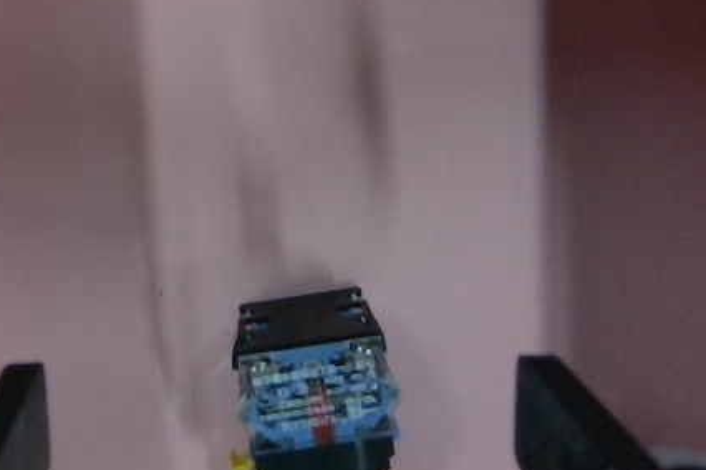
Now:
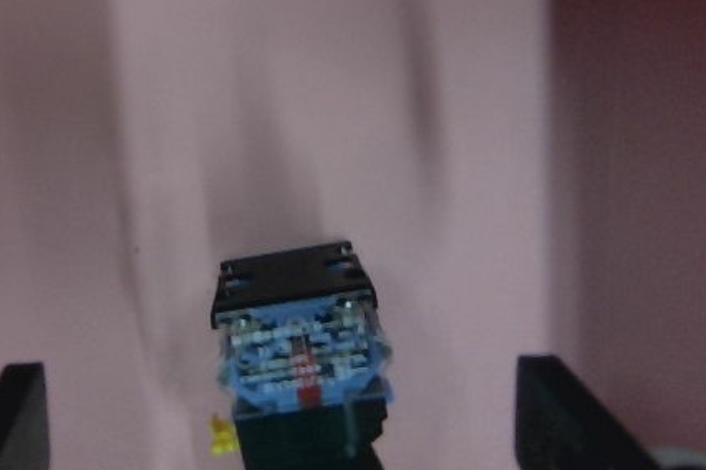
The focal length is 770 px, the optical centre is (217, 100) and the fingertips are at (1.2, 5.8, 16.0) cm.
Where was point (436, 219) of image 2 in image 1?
[439, 267]
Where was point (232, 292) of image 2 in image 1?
[252, 335]
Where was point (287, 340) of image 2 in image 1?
[304, 381]
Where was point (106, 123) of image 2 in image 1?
[135, 173]
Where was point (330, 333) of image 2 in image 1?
[343, 375]
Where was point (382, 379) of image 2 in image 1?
[390, 419]
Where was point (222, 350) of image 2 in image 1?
[243, 389]
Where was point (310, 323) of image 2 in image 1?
[325, 366]
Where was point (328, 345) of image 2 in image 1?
[341, 387]
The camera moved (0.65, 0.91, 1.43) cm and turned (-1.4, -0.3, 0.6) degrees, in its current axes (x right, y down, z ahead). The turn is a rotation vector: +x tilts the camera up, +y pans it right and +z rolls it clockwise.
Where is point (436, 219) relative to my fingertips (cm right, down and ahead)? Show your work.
Same point in image 1: (439, 267)
Lens distortion: small
Without the rotation = (439, 267) rotated by (1.4, 0.3, -0.6) degrees = (444, 245)
Parallax in y = 245 - 219 = 26 px
Pixels from centre = 245 - 100 = 145 px
Depth = (focal length × move down - pixels from centre × move ahead) / parallax = (770 × 0.91 - 145 × 1.43) / 26 = (700.7 - 207.35) / 26 = 493.35 / 26 = 19.0 cm
Right of the camera = (x - centre x) × depth / focal length = (436 - 217) × 19.0 / 770 = 5.4 cm
Down from the camera = (y - centre y) × depth / focal length = (219 - 100) × 19.0 / 770 = 2.9 cm
From the fingertips = (right, down, depth) - fingertips = (5.4, 2.9, 19.0) - (1.2, 5.8, 16.0) = (4.2, -2.9, 3.0) cm
Is that point where the fingertips would close? no
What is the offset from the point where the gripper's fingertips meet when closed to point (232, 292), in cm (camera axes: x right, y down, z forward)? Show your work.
Same point in image 1: (252, 335)
Lens distortion: small
Without the rotation = (252, 335) rotated by (1.4, 0.3, -0.6) degrees = (258, 314)
Parallax in x = 258 - 232 = 26 px
Pixels from centre = 258 - 217 = 41 px
Depth = (focal length × move right - pixels from centre × move ahead) / parallax = (770 × 0.65 - 41 × 1.43) / 26 = (500.5 - 58.63) / 26 = 441.87 / 26 = 17.0 cm
Right of the camera = (x - centre x) × depth / focal length = (232 - 217) × 17.0 / 770 = 0.3 cm
Down from the camera = (y - centre y) × depth / focal length = (292 - 100) × 17.0 / 770 = 4.2 cm
From the fingertips = (right, down, depth) - fingertips = (0.3, 4.2, 17.0) - (1.2, 5.8, 16.0) = (-0.9, -1.6, 1.0) cm
Is that point where the fingertips would close? maybe
